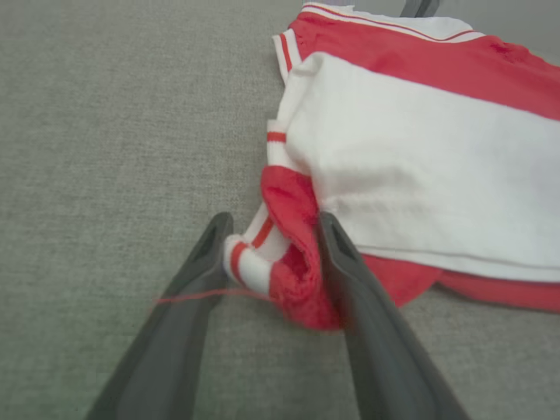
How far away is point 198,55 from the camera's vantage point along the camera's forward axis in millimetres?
169

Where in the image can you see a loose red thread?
(189, 297)

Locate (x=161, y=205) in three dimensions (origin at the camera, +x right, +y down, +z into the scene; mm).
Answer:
(-45, -2, 110)

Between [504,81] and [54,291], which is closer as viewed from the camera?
[54,291]

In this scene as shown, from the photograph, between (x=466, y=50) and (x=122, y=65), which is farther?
(x=466, y=50)

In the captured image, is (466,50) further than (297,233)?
Yes

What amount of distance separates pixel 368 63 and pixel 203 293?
17.1cm

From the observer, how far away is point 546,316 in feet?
0.34

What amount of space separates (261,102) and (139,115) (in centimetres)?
6.0

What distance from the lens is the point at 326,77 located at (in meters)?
0.12

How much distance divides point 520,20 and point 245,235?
0.72 meters

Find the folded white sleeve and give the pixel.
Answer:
[464, 175]

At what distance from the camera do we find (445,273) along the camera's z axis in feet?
0.34

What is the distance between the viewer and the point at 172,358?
62mm

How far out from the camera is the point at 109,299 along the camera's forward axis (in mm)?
91

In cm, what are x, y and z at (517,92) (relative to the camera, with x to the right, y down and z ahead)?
(16.8, -8.3, 19.3)

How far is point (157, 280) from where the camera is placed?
0.10 meters

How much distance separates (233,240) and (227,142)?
2.29 inches

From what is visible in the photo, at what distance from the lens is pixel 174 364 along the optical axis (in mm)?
62
